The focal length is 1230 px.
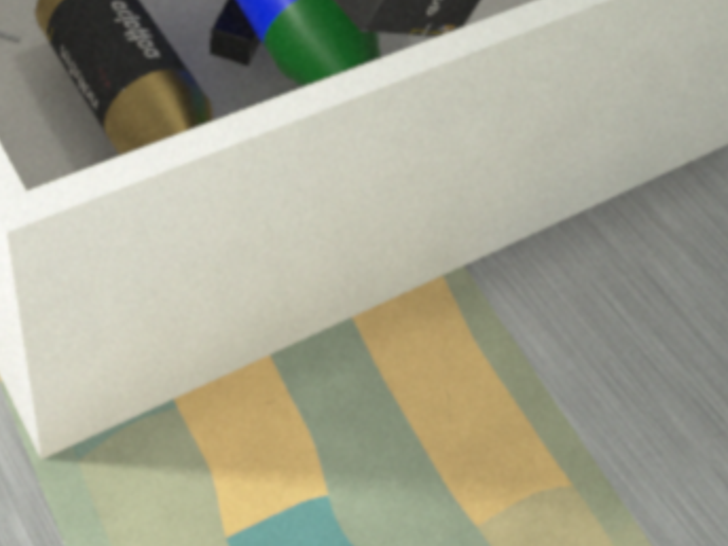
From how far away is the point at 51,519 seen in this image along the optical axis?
50.3cm

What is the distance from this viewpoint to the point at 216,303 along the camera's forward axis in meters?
0.491

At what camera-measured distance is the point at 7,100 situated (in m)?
0.612

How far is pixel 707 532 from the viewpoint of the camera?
54.6 centimetres

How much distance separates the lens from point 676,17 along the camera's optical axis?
1.689ft

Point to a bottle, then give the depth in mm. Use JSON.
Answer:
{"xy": [119, 58], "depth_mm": 564}

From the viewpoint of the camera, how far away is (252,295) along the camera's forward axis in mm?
503

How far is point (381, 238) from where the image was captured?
52.7 cm

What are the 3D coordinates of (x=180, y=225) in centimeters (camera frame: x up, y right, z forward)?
(1.7, -6.4, 42.8)

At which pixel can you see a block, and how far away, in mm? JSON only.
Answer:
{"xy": [233, 34], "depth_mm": 632}

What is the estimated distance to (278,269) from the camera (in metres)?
0.497

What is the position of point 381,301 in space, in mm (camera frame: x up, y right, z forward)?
(-13, 8, 582)
